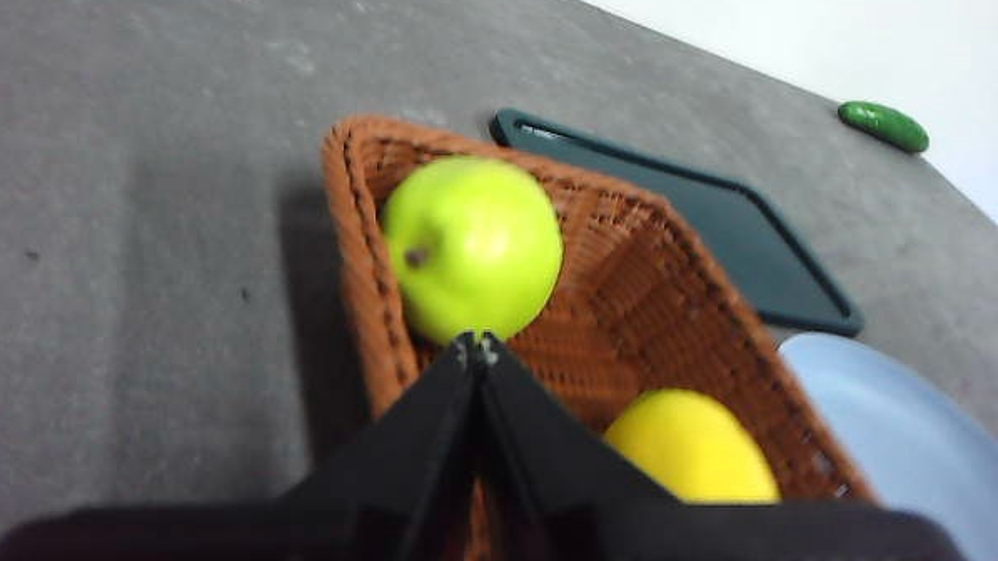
What left/right and up/down correction puts the lemon located at (691,449) dead ahead of the jaws? A rough figure will do.
Answer: About 71 mm to the right and 93 mm down.
What is the forward (approach-axis) distance from the jaw tips to the lemon located at (691,449)? A rough figure will do.
Answer: The lemon located at (691,449) is 93 mm ahead.
